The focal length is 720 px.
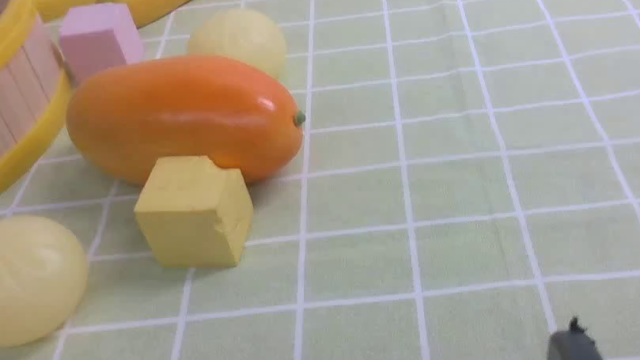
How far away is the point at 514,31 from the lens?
434 millimetres

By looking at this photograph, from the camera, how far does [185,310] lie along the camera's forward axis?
30.5 centimetres

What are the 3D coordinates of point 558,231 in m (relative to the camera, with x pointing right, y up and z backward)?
(0.103, -0.022, -0.304)

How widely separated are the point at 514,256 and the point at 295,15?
0.27 metres

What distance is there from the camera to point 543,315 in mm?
272

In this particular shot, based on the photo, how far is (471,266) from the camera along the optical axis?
0.977 feet

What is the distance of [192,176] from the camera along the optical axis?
316 millimetres

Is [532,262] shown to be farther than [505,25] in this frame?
No

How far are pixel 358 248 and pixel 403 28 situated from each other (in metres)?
0.20

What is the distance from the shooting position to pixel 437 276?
0.972ft

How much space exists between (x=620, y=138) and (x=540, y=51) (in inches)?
3.54

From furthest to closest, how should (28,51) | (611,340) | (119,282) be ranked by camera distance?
(28,51), (119,282), (611,340)

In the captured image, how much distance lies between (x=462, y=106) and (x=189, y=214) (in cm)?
16.5

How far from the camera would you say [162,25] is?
512mm

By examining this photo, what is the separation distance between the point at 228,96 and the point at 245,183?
0.05 m

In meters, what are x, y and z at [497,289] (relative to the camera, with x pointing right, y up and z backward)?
(0.072, -0.044, -0.286)

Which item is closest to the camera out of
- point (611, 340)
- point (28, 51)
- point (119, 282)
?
point (611, 340)

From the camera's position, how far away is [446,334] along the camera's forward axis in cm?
27.3

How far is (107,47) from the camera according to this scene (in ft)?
1.43

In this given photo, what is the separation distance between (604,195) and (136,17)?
337mm

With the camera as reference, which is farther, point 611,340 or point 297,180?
point 297,180

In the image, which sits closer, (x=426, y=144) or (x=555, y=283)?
(x=555, y=283)

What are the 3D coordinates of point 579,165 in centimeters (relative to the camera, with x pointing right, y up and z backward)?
(12.3, 0.7, -33.4)
